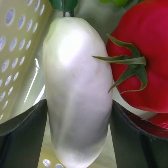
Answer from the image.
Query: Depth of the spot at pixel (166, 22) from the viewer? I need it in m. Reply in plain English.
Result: Looks like 0.082m.
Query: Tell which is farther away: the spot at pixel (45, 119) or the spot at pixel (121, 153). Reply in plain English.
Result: The spot at pixel (45, 119) is farther.
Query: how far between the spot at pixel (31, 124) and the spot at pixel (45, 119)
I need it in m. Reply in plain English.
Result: That's roughly 0.037m.
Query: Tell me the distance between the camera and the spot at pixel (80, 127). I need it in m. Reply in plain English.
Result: About 0.108m from the camera.
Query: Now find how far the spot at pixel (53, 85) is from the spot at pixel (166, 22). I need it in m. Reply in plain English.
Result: Around 0.075m.
